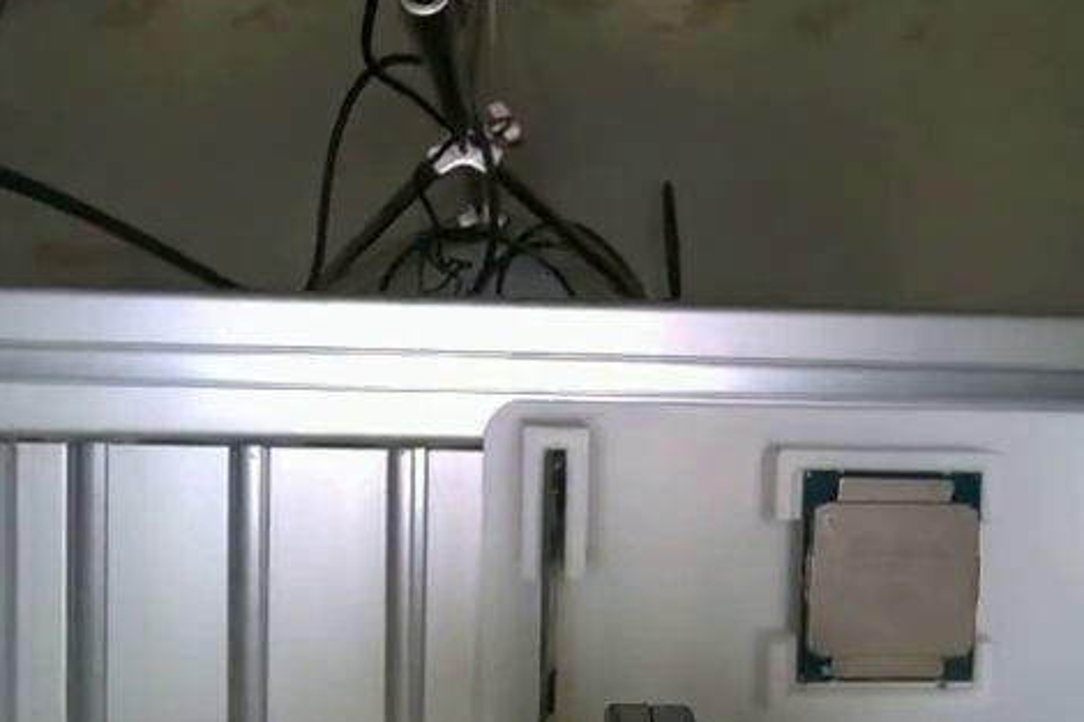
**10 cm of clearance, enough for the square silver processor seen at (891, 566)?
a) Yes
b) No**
a) Yes

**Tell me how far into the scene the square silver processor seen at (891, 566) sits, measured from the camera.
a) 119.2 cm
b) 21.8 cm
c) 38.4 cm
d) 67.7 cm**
b) 21.8 cm

